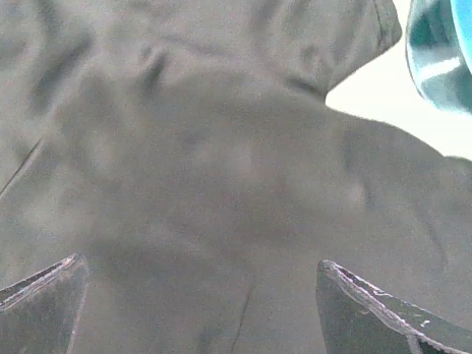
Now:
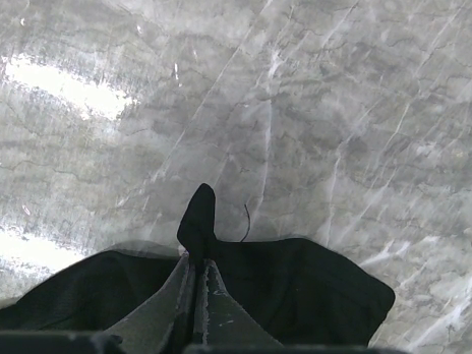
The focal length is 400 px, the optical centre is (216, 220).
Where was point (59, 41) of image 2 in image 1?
out of view
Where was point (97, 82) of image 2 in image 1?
out of view
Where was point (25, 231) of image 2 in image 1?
out of view
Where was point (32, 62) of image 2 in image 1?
out of view
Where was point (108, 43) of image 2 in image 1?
out of view
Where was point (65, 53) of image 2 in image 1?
out of view
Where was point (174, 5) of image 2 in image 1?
out of view
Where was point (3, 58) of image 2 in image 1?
out of view
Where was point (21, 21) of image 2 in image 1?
out of view
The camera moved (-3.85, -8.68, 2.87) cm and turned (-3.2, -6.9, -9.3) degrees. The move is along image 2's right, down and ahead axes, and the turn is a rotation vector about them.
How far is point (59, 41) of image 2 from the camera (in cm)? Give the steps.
Same point in image 1: out of view, so can't triangulate
Estimated depth ~ 15.1 cm
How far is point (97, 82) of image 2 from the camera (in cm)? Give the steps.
Same point in image 1: out of view, so can't triangulate
Estimated depth ~ 15.6 cm
